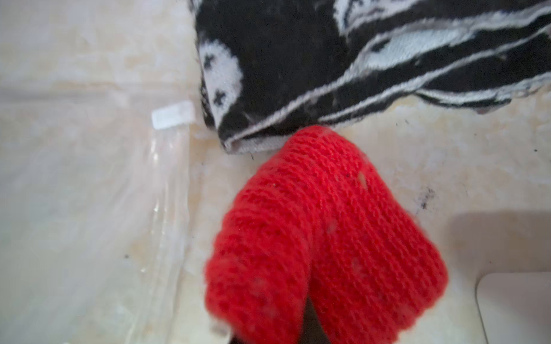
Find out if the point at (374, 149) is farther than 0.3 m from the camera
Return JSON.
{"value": false}
